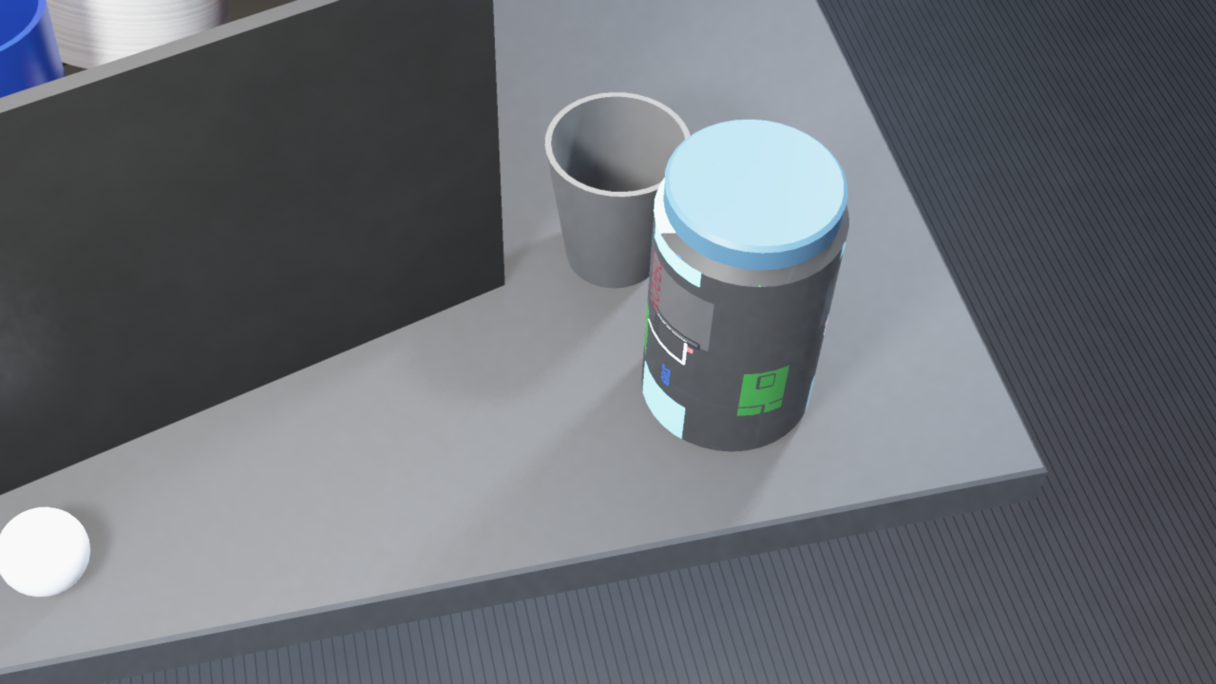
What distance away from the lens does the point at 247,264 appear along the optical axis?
0.688 meters

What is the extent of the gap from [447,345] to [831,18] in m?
1.578

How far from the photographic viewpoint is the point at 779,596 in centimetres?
162.5

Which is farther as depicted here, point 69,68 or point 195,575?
point 69,68

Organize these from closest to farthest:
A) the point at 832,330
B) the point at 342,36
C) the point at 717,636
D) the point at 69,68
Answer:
1. the point at 342,36
2. the point at 832,330
3. the point at 69,68
4. the point at 717,636

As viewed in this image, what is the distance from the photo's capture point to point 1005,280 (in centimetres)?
191.3

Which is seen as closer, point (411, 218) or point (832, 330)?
point (411, 218)

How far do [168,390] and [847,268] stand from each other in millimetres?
363

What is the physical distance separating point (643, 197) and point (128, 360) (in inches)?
10.11

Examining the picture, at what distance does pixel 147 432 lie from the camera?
0.737 m

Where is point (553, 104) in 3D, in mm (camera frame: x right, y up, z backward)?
(-33, 142, -890)

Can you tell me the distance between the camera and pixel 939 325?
794mm

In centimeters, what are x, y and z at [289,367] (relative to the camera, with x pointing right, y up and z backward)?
(-16.2, -1.3, -75.7)

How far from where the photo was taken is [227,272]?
0.685 meters

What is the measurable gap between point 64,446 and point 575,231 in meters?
0.272

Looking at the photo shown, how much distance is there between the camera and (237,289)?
69.7 centimetres

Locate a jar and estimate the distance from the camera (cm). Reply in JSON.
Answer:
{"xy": [741, 282], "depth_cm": 63.4}

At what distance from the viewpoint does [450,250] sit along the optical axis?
0.758m
